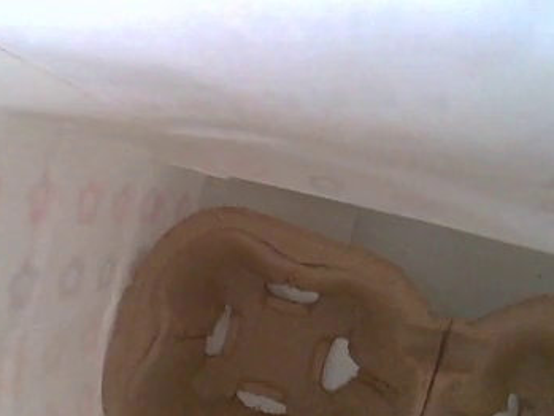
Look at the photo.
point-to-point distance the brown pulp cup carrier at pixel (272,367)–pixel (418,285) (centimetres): 6.7
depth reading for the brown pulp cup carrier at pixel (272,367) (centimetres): 25.5
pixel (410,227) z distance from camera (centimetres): 24.8
